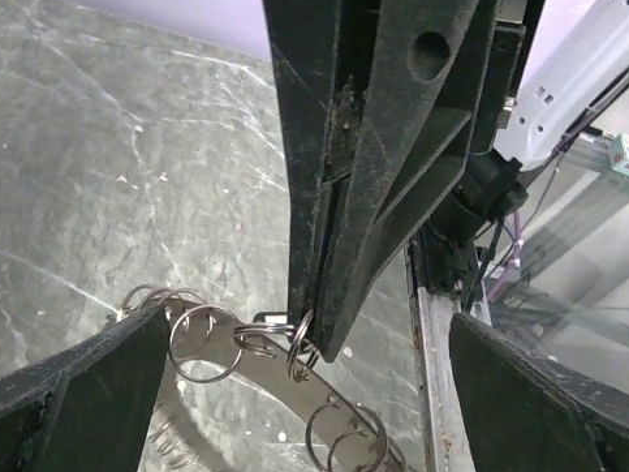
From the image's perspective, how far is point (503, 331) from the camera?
1.961ft

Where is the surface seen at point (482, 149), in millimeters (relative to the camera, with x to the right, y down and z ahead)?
(53, -27, 162)

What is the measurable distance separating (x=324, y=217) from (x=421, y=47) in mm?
44

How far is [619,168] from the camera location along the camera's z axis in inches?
33.71

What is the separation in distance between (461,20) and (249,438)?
0.382m

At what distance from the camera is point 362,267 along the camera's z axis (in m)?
0.134

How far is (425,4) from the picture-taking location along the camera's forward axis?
4.00 inches

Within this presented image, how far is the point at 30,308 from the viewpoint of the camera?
41.7 cm

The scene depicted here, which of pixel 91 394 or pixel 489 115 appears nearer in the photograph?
pixel 91 394

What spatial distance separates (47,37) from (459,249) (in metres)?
0.551

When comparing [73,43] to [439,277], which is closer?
[439,277]

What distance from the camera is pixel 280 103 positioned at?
0.396 ft

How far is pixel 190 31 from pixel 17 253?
440 millimetres

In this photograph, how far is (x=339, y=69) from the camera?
116mm

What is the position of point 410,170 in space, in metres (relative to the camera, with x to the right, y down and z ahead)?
(0.026, -0.017, 0.137)

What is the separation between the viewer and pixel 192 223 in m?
0.520

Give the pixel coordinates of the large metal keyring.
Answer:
(348,445)

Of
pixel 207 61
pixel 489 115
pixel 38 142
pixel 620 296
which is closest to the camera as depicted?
pixel 489 115
